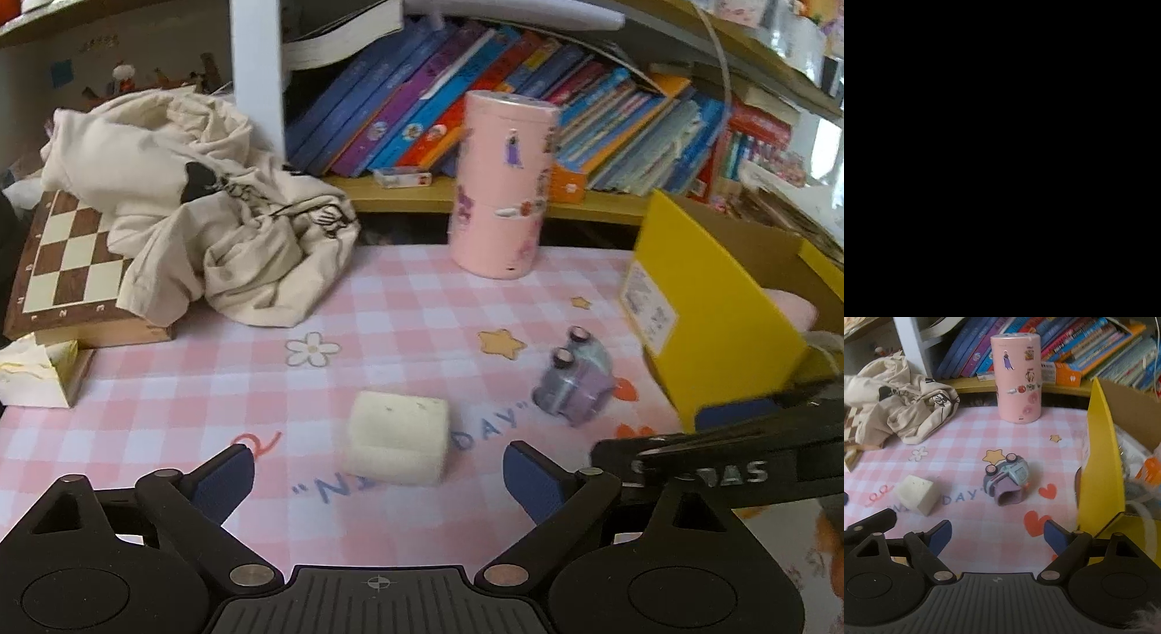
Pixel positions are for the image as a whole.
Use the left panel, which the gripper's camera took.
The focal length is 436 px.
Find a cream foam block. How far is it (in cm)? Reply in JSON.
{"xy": [397, 445], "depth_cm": 21.6}
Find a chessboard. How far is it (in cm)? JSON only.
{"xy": [72, 267], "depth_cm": 27.5}
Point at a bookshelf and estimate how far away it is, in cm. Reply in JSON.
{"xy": [399, 193], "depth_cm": 43.8}
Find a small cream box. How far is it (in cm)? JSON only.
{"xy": [33, 372], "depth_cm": 23.3}
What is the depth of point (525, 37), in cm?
38.5
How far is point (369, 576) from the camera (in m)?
0.060
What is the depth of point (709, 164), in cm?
49.8
